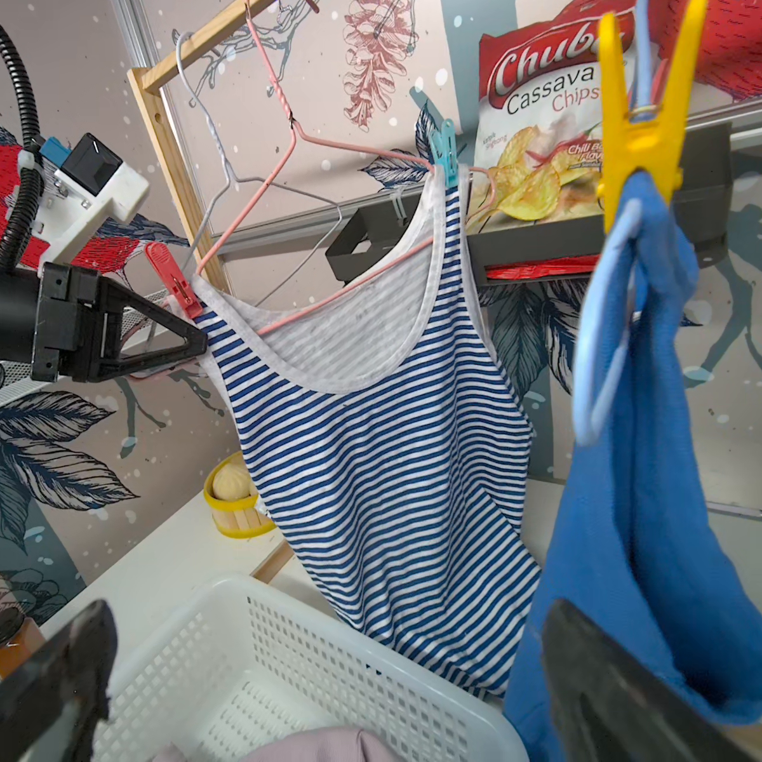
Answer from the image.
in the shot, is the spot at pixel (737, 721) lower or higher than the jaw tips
lower

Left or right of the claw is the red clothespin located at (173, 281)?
left

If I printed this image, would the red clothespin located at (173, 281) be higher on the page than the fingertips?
yes

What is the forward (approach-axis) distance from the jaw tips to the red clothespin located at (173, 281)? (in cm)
25.8 cm

